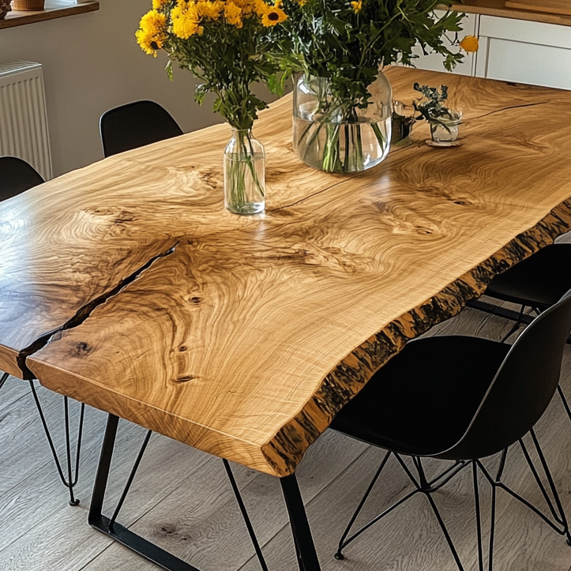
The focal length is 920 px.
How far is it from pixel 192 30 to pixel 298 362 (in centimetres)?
71

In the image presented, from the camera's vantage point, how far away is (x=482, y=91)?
10.5ft

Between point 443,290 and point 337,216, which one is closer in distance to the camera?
point 443,290

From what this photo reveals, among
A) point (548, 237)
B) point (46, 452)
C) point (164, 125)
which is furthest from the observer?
point (164, 125)

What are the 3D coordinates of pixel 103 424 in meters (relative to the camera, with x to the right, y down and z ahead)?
(-0.55, 0.42, 2.75)

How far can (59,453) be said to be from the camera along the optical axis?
103 inches

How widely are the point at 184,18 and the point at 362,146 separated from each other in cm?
73

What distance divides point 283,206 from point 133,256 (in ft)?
1.42

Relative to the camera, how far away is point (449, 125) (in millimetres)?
2627

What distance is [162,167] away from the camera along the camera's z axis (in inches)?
98.8

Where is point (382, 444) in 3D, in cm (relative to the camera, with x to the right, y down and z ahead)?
(20, 33, 191)

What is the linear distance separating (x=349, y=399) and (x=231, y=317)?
1.04 feet

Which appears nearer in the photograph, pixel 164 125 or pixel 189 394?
pixel 189 394

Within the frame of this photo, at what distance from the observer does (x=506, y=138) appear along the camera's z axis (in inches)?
106

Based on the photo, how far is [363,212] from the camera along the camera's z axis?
2.21m

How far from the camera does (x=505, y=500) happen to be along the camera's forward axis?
2.43 meters

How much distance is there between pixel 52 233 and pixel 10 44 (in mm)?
1944

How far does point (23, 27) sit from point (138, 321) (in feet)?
8.08

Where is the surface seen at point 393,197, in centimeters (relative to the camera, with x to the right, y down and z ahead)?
(27, -22, 229)

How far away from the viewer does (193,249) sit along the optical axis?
2.01m

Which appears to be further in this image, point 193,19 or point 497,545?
point 497,545

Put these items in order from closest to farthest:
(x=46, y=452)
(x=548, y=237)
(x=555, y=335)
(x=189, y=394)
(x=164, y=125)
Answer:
(x=189, y=394)
(x=555, y=335)
(x=548, y=237)
(x=46, y=452)
(x=164, y=125)

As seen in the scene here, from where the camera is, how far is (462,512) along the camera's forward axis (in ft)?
7.78
